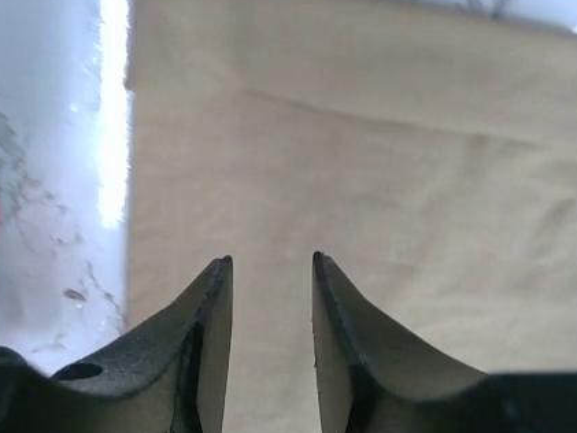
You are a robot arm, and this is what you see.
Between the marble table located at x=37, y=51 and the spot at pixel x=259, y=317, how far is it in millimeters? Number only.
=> 157
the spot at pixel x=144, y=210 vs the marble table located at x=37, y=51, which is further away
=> spot at pixel x=144, y=210
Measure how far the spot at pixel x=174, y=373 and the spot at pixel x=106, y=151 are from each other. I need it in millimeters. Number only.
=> 163
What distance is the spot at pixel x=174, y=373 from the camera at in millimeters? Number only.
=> 74
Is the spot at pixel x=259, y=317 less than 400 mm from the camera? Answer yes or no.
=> Yes.
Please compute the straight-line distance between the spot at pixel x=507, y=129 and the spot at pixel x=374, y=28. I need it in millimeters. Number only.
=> 76
